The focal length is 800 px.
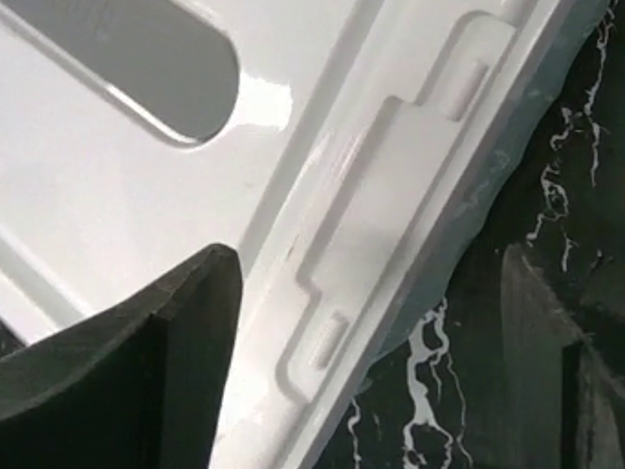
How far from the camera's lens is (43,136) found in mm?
248

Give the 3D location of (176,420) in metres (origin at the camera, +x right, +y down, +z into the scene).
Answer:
(-0.018, 0.025, 0.114)

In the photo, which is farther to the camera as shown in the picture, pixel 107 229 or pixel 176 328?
pixel 107 229

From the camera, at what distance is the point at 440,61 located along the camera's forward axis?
177 mm

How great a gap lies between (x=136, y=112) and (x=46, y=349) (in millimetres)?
140

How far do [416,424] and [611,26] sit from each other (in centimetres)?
19.5

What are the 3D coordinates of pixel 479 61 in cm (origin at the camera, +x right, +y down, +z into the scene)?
(3.8, -3.9, 17.4)

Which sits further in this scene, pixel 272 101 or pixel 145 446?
pixel 272 101

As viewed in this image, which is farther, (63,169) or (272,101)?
(63,169)

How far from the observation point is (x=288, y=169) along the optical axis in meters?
0.202

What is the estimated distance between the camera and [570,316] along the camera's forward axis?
10.2 cm

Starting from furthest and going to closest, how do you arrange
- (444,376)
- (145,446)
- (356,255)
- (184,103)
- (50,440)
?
(444,376) > (184,103) > (356,255) > (145,446) > (50,440)

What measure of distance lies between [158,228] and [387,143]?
75 millimetres

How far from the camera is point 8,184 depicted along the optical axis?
25.8 centimetres

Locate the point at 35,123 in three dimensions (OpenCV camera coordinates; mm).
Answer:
(-83, -34, 248)

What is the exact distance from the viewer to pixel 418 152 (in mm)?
184

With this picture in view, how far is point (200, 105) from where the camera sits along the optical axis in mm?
215

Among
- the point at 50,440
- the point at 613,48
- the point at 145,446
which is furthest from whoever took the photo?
the point at 613,48

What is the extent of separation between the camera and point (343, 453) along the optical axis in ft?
1.283

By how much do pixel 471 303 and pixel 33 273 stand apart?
7.07 inches

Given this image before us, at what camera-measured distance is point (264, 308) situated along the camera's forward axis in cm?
21.1

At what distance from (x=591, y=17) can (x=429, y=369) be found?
0.168 m

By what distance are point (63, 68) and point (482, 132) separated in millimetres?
130
